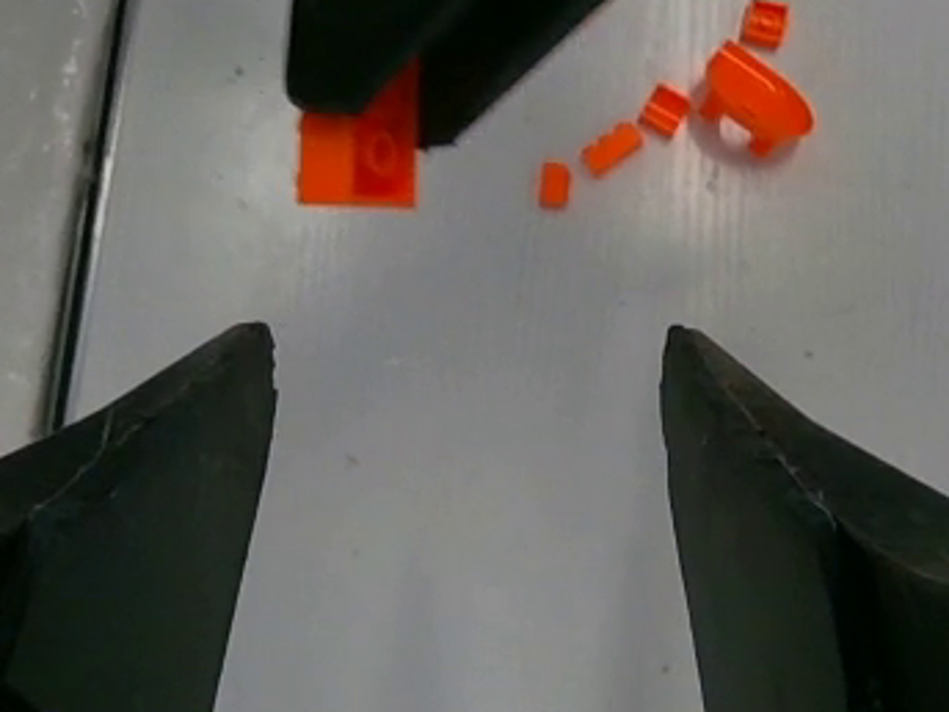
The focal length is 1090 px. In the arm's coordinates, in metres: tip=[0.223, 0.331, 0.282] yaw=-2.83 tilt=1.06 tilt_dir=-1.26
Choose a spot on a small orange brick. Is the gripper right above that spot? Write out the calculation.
Small orange brick: pixel (666, 106)
Where the gripper would land: (497, 400)
Error right in the image ≈ 0.066 m
Error up in the image ≈ 0.114 m
Image right, in the arm's axes = (cos(yaw), sin(yaw)) = (cos(-2.83), sin(-2.83)) = (-0.952, -0.307)
Image up, in the arm's axes = (-sin(yaw), cos(yaw)) = (0.307, -0.952)
Move = error right × image right + error up × image up = 0.066 × (-0.952, -0.307) + 0.114 × (0.307, -0.952) = (-0.028, -0.129) m
Goal = tip + move = (0.223, 0.331) + (-0.028, -0.129) = (0.195, 0.202) m
Distance to move = √((-0.028)² + (-0.129)²) = 0.132 m
Lined up (within 0.02 m)? 0.132 ≥ 0.02, so no
